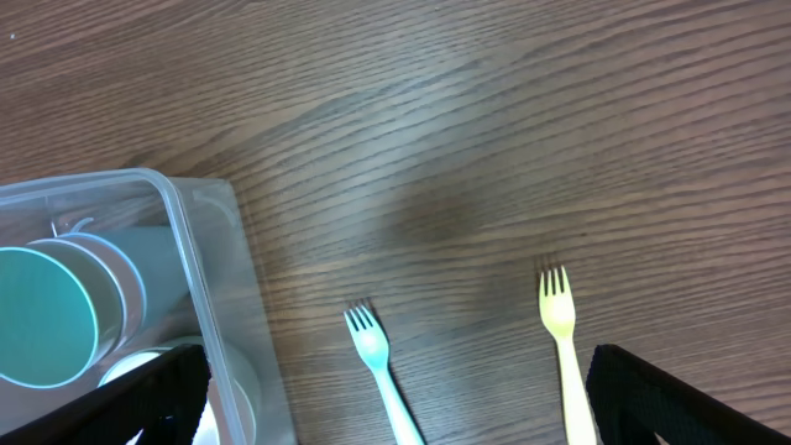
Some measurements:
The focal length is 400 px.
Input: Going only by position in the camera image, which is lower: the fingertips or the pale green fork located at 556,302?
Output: the fingertips
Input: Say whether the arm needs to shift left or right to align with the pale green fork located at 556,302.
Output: right
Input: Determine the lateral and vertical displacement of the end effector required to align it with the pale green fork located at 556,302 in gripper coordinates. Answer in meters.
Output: right by 0.123 meters, down by 0.110 meters
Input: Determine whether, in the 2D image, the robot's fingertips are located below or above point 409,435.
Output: above
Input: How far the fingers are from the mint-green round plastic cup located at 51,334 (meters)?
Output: 0.218 meters
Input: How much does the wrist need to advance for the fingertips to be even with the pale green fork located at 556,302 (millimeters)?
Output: 178 millimeters
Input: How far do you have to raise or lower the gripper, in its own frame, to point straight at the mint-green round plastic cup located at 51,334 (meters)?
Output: down by 0.072 meters
